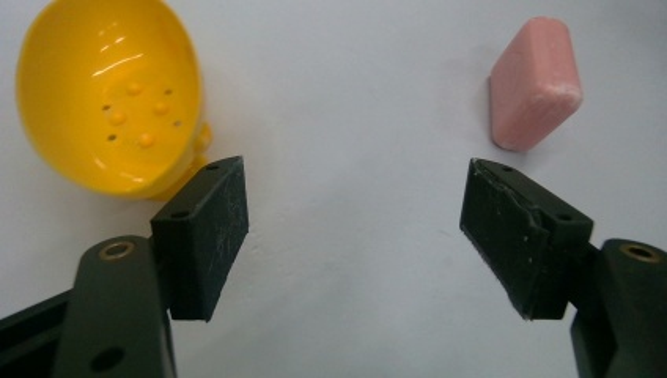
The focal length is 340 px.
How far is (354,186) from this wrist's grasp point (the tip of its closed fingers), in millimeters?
95

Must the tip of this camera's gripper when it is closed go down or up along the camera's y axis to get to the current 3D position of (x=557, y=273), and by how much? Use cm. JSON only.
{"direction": "down", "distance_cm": 2.3}

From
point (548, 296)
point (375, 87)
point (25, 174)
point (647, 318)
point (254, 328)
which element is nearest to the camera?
point (647, 318)

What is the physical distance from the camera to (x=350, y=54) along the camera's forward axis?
25.7 centimetres

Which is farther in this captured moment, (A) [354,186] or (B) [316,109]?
(B) [316,109]

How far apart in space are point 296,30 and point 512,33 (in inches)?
7.39

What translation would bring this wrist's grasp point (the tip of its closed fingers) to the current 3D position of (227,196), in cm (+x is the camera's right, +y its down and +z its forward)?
(-3.4, 0.7, -1.3)

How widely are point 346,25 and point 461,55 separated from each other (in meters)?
0.095

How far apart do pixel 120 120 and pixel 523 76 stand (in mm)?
231

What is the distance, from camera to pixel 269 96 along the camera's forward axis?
22.6cm

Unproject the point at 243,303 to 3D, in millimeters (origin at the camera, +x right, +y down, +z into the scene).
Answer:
(-43, 54, 162)

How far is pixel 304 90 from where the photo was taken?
0.766 feet

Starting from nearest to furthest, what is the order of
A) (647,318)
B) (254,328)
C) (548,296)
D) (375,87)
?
1. (647,318)
2. (548,296)
3. (254,328)
4. (375,87)

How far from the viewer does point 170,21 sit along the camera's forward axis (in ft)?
0.586

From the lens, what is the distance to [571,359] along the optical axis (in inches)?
6.77

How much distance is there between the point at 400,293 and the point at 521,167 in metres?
0.126

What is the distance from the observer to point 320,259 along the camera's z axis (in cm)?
17.8

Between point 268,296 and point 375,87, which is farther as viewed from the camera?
point 375,87

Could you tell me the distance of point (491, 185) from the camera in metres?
0.094

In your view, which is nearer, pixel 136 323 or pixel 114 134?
pixel 136 323

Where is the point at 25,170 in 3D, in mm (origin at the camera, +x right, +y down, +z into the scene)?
(-163, -10, 179)

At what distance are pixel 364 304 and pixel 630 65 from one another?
1.057 ft

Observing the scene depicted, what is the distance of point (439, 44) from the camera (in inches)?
10.91

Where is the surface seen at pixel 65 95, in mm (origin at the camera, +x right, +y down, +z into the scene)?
(-128, -45, 161)

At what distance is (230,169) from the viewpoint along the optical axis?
0.097 meters

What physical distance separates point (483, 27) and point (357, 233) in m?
0.229

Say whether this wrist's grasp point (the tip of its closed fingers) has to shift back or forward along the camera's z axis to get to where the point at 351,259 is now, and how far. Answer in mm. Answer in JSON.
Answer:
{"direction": "forward", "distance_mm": 73}
